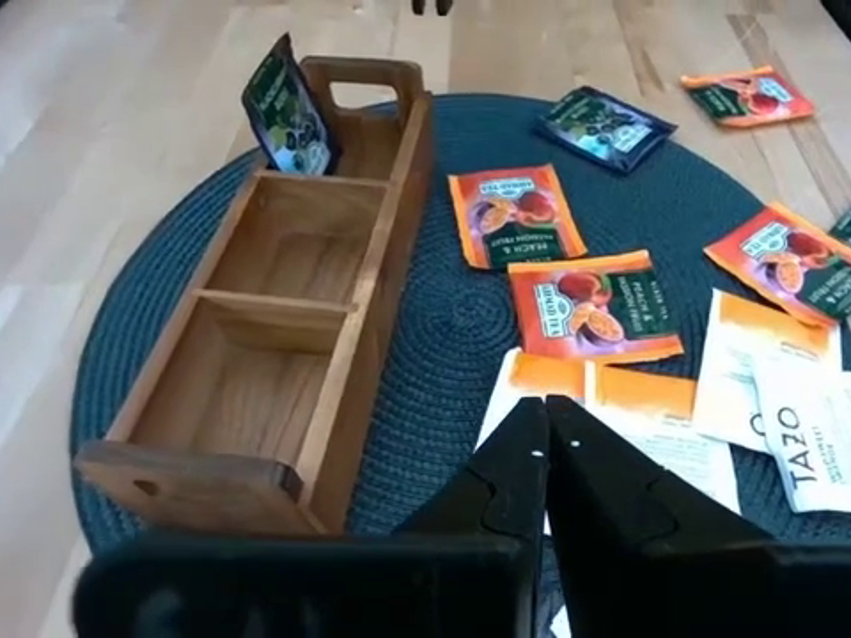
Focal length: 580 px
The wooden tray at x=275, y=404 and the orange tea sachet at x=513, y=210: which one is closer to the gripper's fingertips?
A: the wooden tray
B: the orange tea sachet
A: the wooden tray
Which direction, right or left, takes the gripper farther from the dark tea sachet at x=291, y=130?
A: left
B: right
B: right
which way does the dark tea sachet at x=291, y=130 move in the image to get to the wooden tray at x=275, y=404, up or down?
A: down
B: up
A: down
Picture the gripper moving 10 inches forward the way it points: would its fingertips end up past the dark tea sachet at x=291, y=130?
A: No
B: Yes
B: Yes
